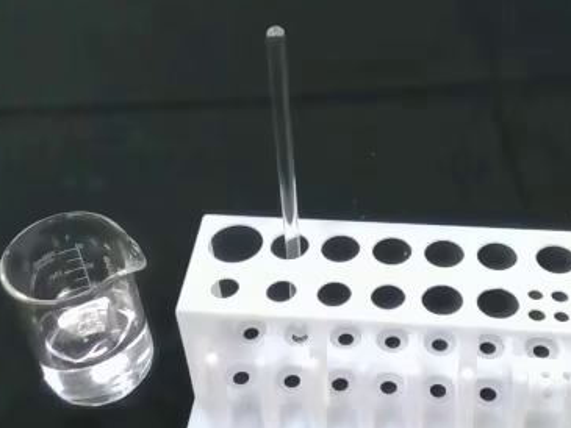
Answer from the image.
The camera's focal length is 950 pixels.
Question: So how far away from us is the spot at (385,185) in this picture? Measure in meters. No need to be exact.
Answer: Approximately 0.69 meters

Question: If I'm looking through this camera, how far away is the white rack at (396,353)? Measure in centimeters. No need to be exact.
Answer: Approximately 51 centimeters

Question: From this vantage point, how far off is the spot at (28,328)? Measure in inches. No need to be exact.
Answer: Approximately 21 inches

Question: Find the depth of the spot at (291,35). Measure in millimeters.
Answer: Approximately 823 millimeters

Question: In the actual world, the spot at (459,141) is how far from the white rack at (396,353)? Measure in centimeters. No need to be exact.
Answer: Approximately 25 centimeters

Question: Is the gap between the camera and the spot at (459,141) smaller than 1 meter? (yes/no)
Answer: Yes

